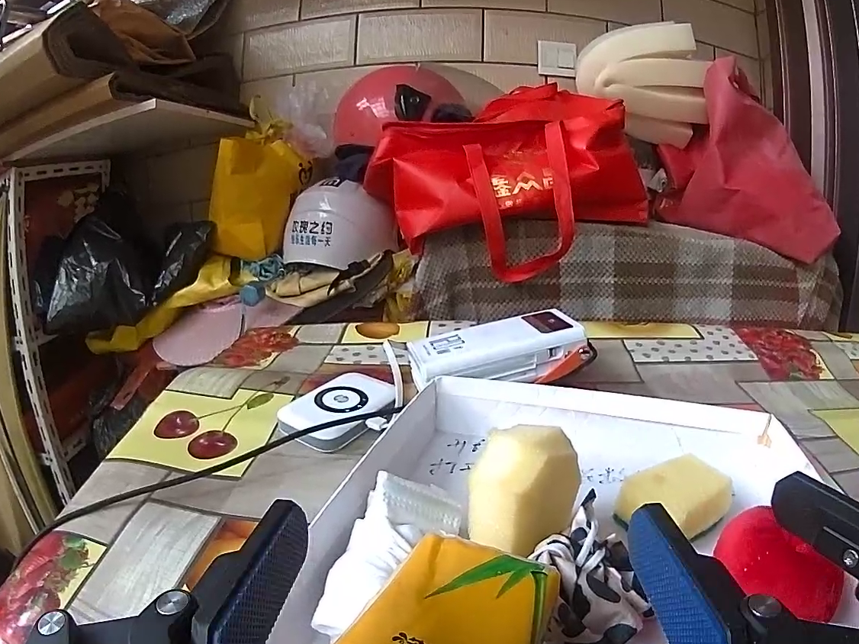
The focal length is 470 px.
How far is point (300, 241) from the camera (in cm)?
73.1
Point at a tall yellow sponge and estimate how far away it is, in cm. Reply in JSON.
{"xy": [523, 487], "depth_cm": 18.5}
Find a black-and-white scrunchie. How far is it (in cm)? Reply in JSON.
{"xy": [588, 578], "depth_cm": 16.2}
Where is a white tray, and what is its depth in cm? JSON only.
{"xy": [626, 410], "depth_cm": 30.2}
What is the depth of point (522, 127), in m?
0.596
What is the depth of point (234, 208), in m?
0.685
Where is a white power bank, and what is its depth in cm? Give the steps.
Location: (504, 346)
Edge pixels: (412, 372), (585, 334)
Apparent span = sqrt((585 - 412)**2 + (372 - 334)**2) = 177 px
Real span ~ 14.8 cm
Depth = focal length * real span / apparent span = 470 * 14.8 / 177 = 39.3 cm
